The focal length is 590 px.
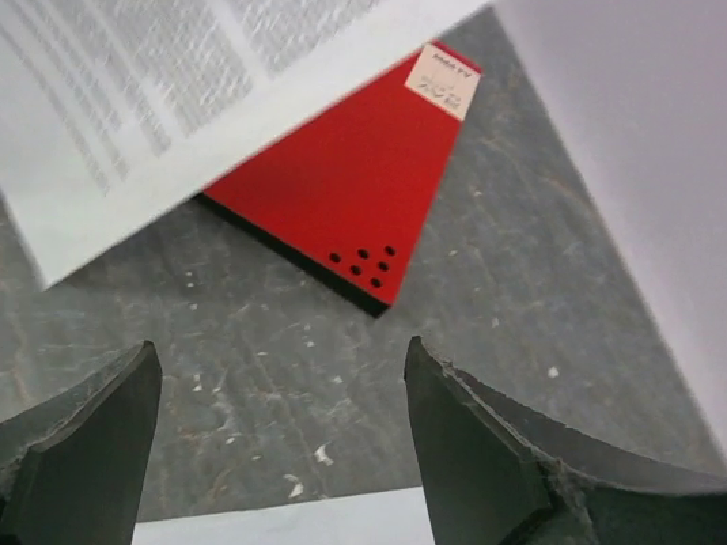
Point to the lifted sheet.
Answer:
(165,83)

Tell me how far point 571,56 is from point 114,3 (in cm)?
53.9

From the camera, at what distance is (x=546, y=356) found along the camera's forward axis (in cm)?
44.2

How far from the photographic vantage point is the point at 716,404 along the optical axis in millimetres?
510

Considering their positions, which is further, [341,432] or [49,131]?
[341,432]

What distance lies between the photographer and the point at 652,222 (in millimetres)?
577

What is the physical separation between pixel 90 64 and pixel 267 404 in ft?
0.613

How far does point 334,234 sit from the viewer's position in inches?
14.68

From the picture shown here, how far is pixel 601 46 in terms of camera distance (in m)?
0.629

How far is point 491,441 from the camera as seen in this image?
89 millimetres

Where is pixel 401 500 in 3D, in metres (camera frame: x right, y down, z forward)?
(0.020, 0.124, 0.319)

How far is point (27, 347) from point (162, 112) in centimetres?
12.7

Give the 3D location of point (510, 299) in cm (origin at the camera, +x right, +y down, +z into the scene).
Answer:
(10.7, 2.1, 45.5)

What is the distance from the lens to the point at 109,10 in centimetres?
24.1

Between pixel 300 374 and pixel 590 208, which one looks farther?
pixel 590 208

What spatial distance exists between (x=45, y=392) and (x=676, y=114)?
1.834 feet

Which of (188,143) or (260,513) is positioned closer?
(188,143)

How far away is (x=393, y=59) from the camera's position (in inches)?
9.34

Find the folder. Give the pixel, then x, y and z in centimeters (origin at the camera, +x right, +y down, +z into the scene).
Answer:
(355, 190), at (-0.7, -5.5, 40.3)
